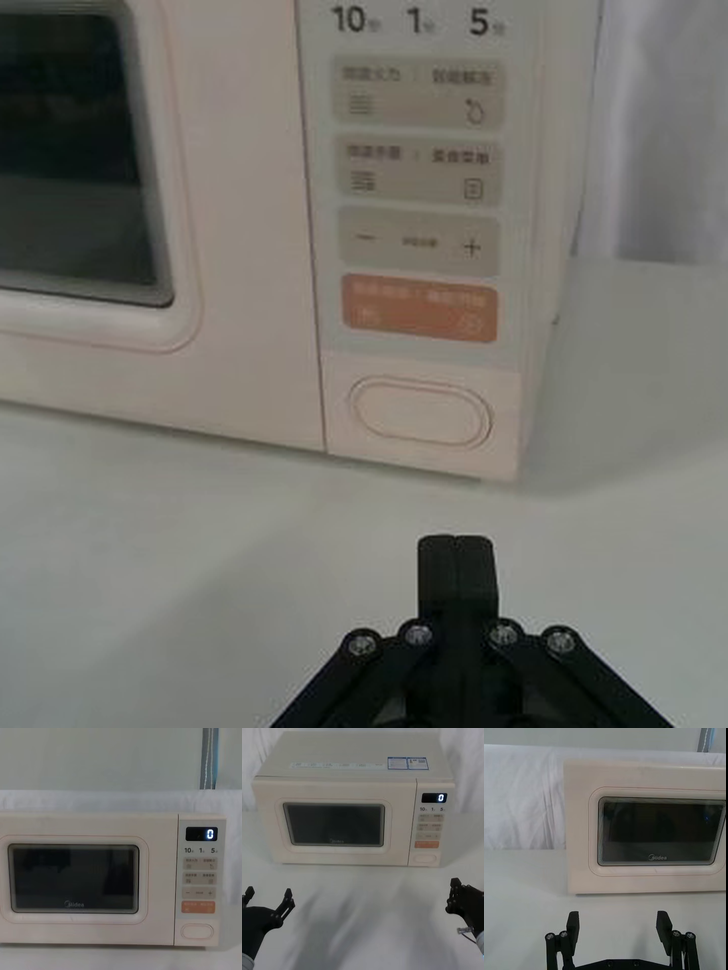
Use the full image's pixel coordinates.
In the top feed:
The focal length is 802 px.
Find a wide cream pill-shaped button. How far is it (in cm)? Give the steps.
Position in the image: (417, 412)
Endpoints: (348, 399), (490, 423)
Apparent span = sqrt((490 - 348)**2 + (423 - 399)**2) = 144 px
Real span ~ 5.7 cm
Depth = focal length * real span / apparent span = 802 * 5.7 / 144 = 31.7 cm
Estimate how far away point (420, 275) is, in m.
0.287
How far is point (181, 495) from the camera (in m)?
0.332
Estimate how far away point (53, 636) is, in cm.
27.1
